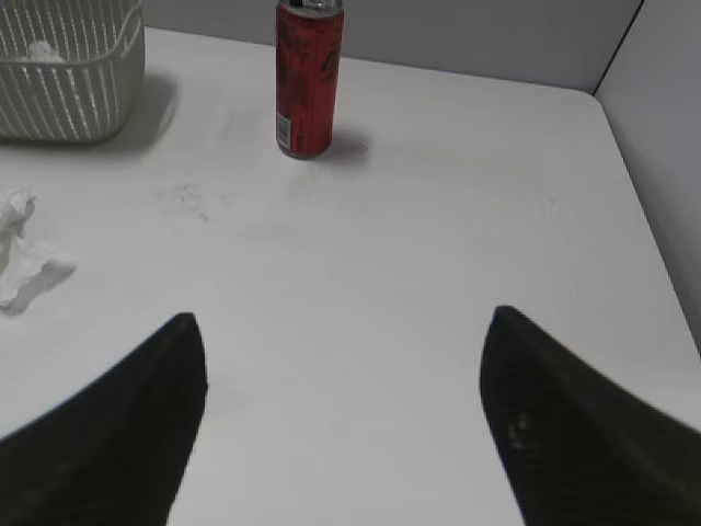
Is pixel (x=82, y=132) set back farther from the camera than pixel (x=494, y=75)?
(1) No
(2) Yes
(1) No
Is pixel (x=667, y=23) set back farther from the camera than pixel (x=425, y=38)?
(1) No
(2) Yes
(1) No
Is pixel (x=399, y=481) set back farther from the camera than pixel (x=346, y=179)?
(1) No
(2) Yes
(1) No
Say the depth of pixel (x=315, y=215).
(1) 670 millimetres
(2) 478 millimetres
(3) 340 millimetres
(4) 242 millimetres
(2) 478 millimetres
Give me the direct distance from pixel (x=315, y=215) to pixel (x=399, y=481).
(1) 28 millimetres
(2) 56 millimetres
(3) 114 millimetres
(4) 232 millimetres
(4) 232 millimetres
Estimate, in the real 3D scene, the distance from pixel (x=425, y=38) to pixel (x=82, y=132).
(1) 737 millimetres
(2) 387 millimetres
(2) 387 millimetres
